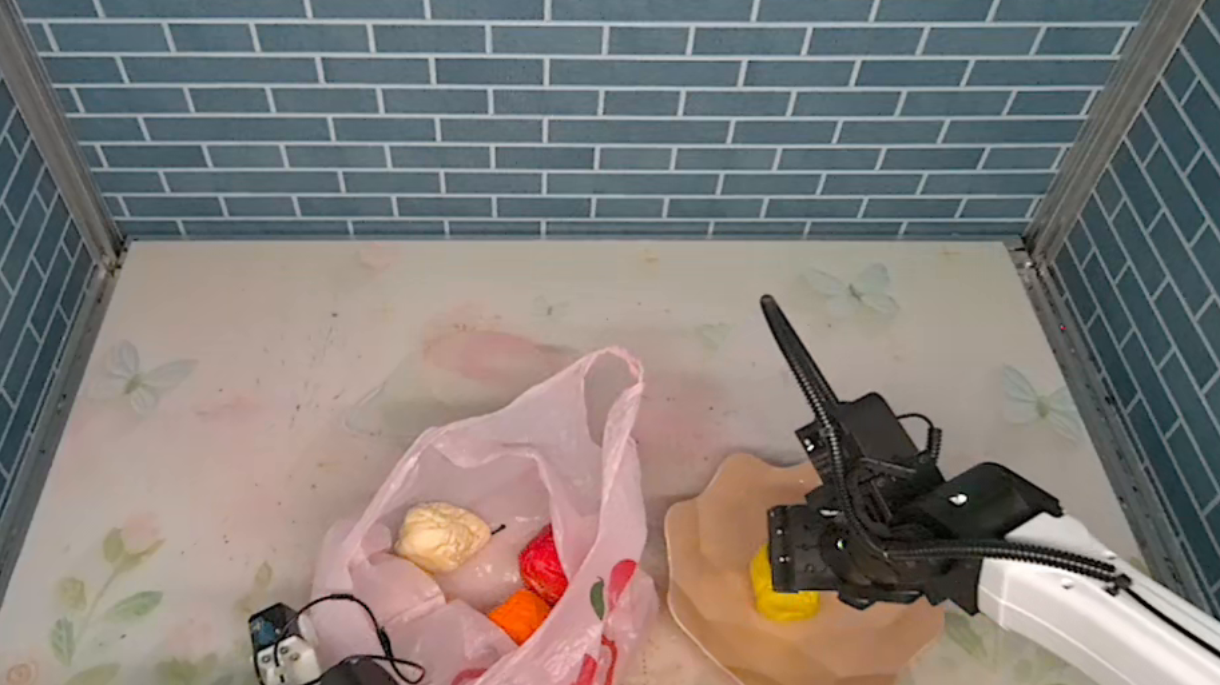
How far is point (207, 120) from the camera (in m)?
1.13
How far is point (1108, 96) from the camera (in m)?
1.10
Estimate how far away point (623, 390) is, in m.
0.84
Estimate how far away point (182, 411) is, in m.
1.08
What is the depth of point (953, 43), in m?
1.06
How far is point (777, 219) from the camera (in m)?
1.25
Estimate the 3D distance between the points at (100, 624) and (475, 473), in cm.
38.4
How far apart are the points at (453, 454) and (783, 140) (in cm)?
57.7
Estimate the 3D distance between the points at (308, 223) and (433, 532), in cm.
51.3
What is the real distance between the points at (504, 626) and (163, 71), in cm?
70.1
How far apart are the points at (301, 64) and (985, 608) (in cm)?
84.8
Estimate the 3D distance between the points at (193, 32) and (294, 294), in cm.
31.9
